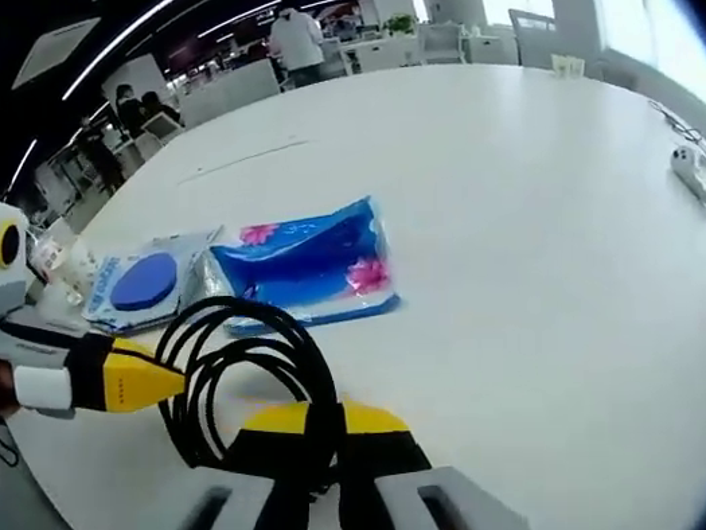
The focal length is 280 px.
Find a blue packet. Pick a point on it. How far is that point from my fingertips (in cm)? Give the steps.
Where the fingertips would meet: at (345, 394), depth: about 12.8 cm
Blue packet: at (319, 268), depth: about 20.6 cm
Ahead = object depth - fingertip depth = 20.6 - 12.8 = 7.8 cm
Right of the fingertips: about -1.3 cm
Down from the fingertips: about -6.3 cm
Total distance = sqrt(ahead^2 + right^2 + down^2) = sqrt(7.8^2 + (-1.3)^2 + (-6.3)^2) = 10.1 cm
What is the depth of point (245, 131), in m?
0.59
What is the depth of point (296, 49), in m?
1.89
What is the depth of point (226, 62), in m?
2.52
